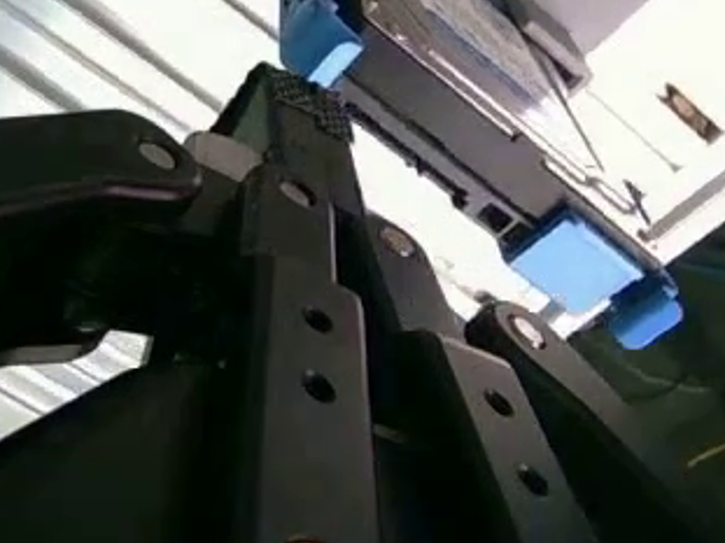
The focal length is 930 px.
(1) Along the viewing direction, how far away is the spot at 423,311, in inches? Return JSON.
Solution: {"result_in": 4.6}
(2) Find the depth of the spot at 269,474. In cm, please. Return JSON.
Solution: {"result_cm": 7.1}
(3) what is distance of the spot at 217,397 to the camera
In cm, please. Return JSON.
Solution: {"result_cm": 8.8}
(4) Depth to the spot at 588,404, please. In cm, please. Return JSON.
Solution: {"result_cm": 11.3}
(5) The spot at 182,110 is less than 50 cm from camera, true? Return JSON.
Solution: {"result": true}
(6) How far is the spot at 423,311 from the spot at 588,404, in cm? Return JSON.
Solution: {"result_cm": 2.1}
